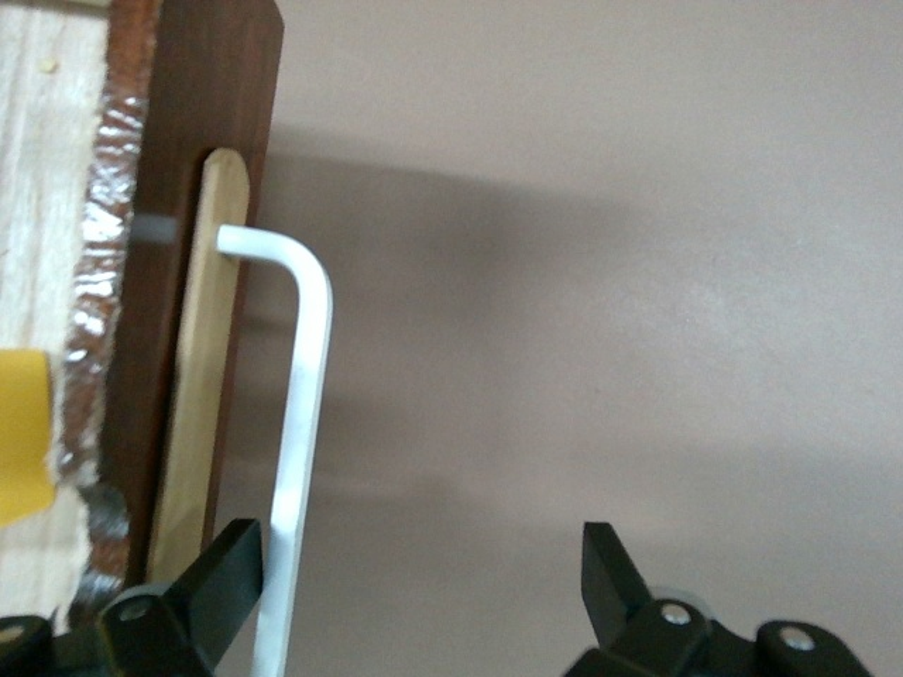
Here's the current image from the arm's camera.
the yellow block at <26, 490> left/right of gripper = left
